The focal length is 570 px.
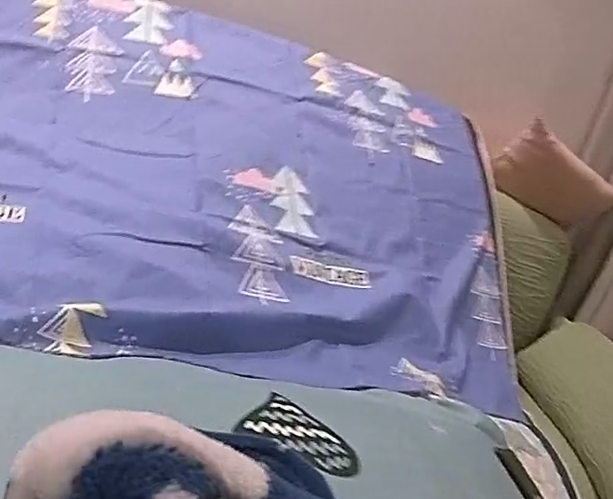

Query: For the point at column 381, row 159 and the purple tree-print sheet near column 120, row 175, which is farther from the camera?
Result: point at column 381, row 159
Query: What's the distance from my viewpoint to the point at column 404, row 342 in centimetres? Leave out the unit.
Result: 97.8
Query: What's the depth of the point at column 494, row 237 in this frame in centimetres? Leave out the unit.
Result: 128.8
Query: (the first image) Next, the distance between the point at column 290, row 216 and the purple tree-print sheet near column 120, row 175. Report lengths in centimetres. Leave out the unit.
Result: 29.0
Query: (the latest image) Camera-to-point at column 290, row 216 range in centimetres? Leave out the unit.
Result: 97.3
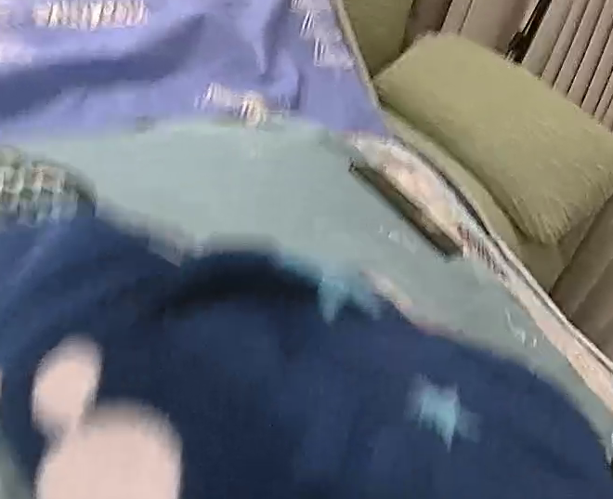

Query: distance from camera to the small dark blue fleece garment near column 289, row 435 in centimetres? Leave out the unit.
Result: 14.8
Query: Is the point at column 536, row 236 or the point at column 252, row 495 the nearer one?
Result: point at column 252, row 495
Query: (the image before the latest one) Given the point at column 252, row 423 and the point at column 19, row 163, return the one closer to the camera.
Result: point at column 252, row 423
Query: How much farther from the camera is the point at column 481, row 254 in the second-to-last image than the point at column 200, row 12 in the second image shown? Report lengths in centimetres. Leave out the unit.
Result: 43.7
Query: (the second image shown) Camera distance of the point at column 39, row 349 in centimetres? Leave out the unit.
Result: 18.1
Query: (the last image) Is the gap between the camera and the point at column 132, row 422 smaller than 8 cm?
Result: no
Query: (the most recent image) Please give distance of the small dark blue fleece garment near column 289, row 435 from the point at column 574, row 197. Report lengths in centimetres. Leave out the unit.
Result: 93.6
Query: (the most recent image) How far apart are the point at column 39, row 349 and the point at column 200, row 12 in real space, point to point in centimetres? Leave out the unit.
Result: 73.7
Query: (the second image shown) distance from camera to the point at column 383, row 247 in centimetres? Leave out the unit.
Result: 47.7
